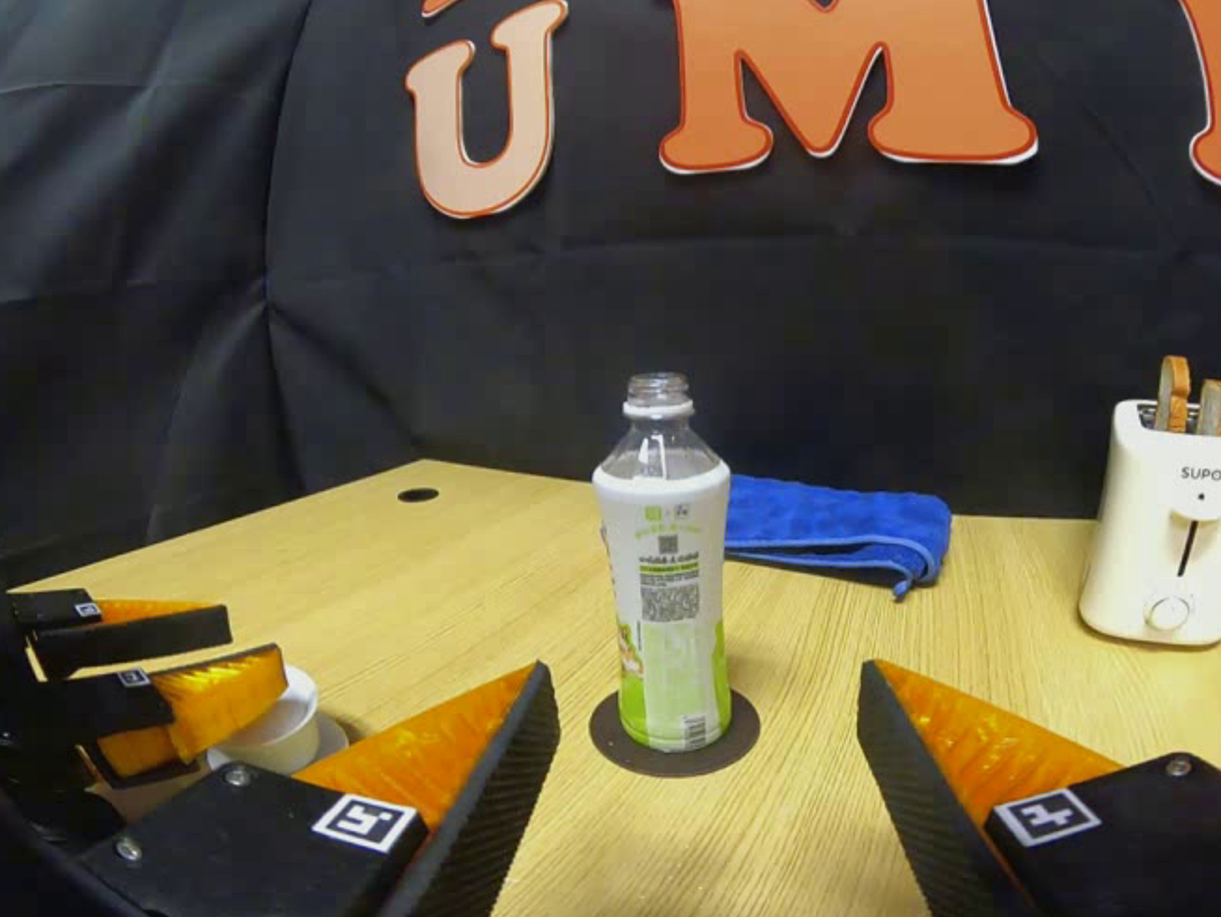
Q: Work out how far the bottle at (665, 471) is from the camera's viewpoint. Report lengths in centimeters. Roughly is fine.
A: 23cm
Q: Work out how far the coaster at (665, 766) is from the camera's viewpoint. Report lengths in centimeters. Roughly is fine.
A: 26cm
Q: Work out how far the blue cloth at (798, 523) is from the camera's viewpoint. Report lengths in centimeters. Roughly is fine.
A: 50cm
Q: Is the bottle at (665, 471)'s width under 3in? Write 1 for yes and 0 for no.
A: 1
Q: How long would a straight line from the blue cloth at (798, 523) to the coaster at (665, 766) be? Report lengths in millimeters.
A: 282mm
